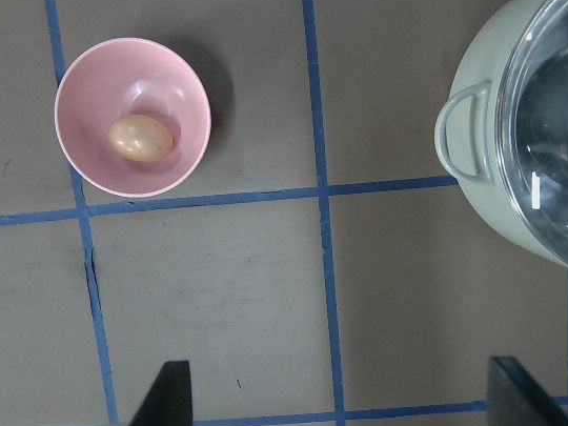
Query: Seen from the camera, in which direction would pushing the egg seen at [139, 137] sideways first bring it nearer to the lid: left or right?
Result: right
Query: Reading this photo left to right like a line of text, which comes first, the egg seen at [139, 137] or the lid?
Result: the egg
